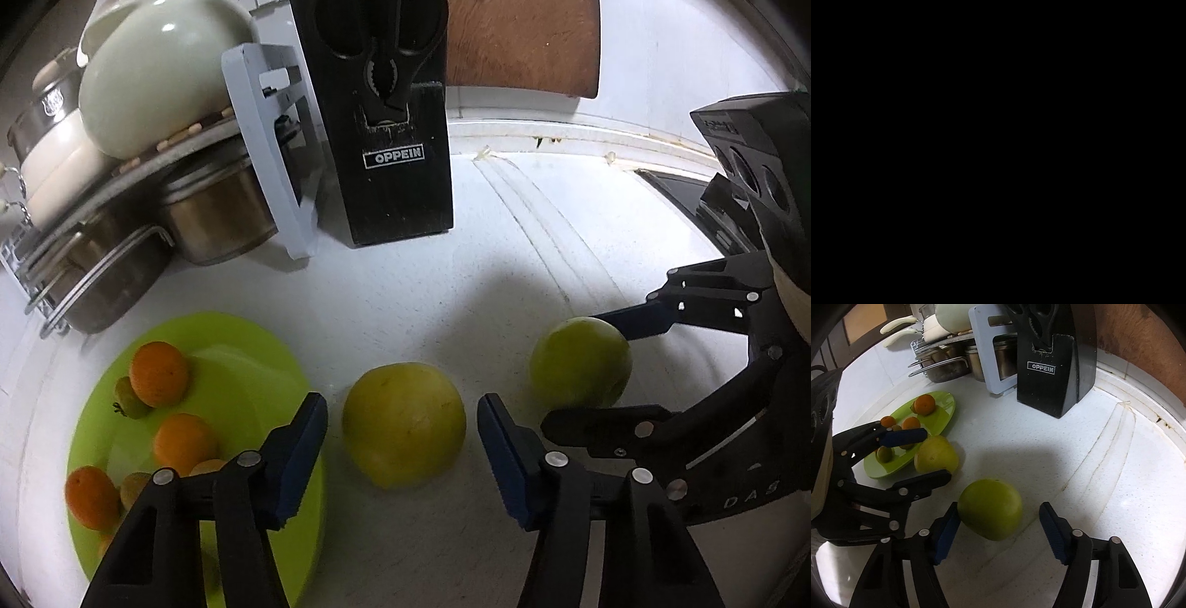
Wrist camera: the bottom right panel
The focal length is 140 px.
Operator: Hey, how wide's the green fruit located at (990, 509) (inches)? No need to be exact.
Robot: 2 in
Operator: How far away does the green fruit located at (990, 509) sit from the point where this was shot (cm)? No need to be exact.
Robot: 9 cm
